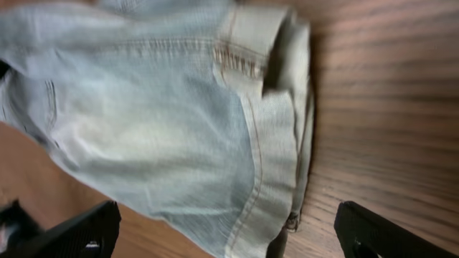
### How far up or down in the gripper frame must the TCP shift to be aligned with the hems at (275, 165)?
2.5 cm down

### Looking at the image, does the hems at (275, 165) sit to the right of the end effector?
yep

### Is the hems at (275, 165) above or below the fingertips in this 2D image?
above

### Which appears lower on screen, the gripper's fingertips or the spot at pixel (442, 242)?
the spot at pixel (442, 242)

